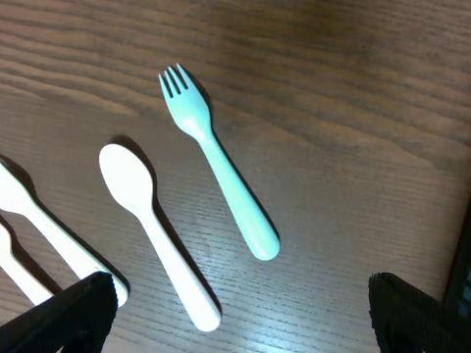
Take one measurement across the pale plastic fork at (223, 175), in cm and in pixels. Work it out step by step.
Physical size: about 15.9 cm
Endpoints: (167, 69), (268, 259)
Size in the image = sqrt((268 - 167)^2 + (259 - 69)^2) = 215 px
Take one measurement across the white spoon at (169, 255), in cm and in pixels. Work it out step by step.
Physical size: about 16.0 cm
Endpoints: (109, 144), (210, 331)
Size in the image = sqrt((210 - 109)^2 + (331 - 144)^2) = 213 px
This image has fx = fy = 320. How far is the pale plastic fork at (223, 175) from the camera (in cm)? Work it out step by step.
Depth = focal length * physical size / size in the image = 320 * 15.9 / 215 = 23.7 cm
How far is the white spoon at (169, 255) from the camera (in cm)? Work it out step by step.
Depth = focal length * physical size / size in the image = 320 * 16.0 / 213 = 24.0 cm
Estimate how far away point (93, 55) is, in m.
0.24
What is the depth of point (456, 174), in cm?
23.2
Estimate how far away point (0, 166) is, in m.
0.24
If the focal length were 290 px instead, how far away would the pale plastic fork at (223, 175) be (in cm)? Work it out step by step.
Depth = focal length * physical size / size in the image = 290 * 15.9 / 215 = 21.4 cm
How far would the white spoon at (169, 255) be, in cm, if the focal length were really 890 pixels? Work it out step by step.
Depth = focal length * physical size / size in the image = 890 * 16.0 / 213 = 66.9 cm
